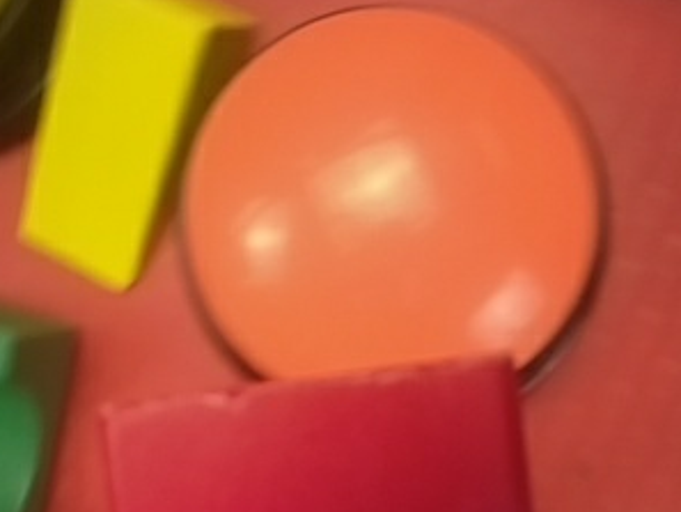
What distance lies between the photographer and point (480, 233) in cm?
13.3

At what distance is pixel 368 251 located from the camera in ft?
0.445

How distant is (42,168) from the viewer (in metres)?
0.167

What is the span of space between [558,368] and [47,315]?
117 millimetres

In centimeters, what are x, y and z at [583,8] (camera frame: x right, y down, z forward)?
(5.2, -5.3, 16.9)

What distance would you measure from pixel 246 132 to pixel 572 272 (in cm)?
6.2

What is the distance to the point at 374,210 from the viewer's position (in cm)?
13.6

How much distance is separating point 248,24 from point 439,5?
41 mm

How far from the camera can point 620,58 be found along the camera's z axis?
0.168m

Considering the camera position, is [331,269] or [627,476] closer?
[331,269]

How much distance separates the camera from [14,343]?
146 millimetres

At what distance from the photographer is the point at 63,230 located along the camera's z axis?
0.557 feet

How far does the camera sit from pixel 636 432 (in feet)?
0.530

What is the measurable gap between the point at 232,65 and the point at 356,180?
0.049 m

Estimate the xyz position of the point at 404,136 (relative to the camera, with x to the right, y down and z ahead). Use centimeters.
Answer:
(1.1, -2.1, 13.5)

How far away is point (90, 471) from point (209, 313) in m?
0.061

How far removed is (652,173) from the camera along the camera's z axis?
16.6cm

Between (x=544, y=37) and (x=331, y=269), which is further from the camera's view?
(x=544, y=37)

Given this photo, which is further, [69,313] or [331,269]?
[69,313]

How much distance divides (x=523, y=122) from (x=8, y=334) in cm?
10.3

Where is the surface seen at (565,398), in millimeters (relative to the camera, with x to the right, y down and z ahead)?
(50, 31, 164)
